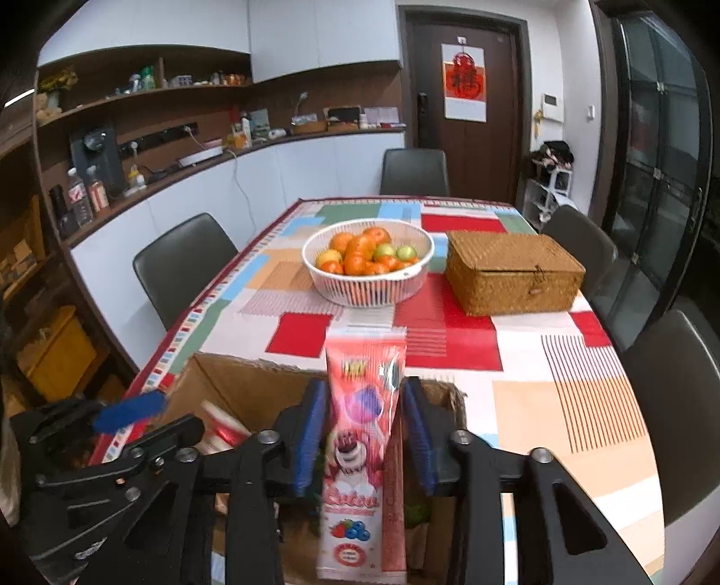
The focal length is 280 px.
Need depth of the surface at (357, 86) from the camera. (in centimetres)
153.2
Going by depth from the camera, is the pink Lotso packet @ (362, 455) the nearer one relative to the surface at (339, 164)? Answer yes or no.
Yes.
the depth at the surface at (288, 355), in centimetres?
41.7
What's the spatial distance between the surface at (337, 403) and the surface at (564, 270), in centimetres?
47.6
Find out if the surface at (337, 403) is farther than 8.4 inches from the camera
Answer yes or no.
No.
